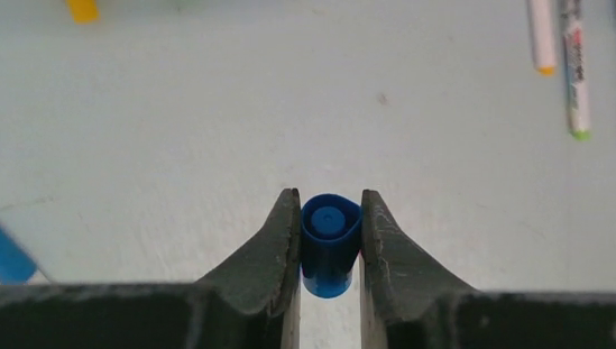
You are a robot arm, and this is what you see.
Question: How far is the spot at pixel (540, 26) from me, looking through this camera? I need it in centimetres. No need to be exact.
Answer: 24

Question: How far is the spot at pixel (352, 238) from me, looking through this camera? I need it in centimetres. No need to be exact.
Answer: 12

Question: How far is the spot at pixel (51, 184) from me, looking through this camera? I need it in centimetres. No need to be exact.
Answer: 20

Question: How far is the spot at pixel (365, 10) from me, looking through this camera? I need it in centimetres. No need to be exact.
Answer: 22

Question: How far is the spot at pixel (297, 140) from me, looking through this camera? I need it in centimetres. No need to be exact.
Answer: 23

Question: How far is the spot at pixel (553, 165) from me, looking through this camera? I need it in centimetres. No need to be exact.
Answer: 28

